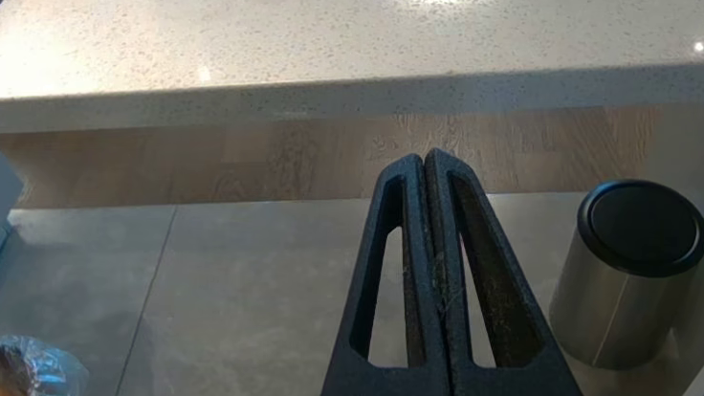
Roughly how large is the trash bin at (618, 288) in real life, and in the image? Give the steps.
True size ≈ 35.6 cm
Edge pixels: (588, 364), (660, 184)
Apparent size = √((660 - 588)² + (364 - 184)²) = 194 px
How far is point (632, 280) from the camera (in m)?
0.951
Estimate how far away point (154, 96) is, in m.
0.479
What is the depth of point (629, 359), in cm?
111.7
